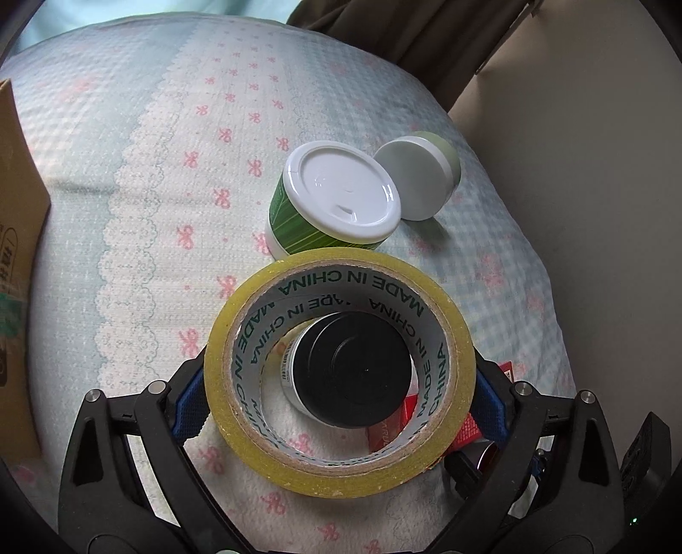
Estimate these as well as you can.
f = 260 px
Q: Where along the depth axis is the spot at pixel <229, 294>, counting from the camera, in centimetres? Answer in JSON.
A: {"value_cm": 13.0}
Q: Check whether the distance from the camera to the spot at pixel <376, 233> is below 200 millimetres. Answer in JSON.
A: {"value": true}
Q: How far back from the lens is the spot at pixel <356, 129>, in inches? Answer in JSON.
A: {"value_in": 9.7}
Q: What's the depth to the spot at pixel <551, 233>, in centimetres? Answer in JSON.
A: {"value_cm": 42.5}
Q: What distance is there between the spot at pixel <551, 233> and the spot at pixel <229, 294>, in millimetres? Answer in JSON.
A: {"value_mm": 592}
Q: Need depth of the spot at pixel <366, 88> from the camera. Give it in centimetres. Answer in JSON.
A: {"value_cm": 31.8}
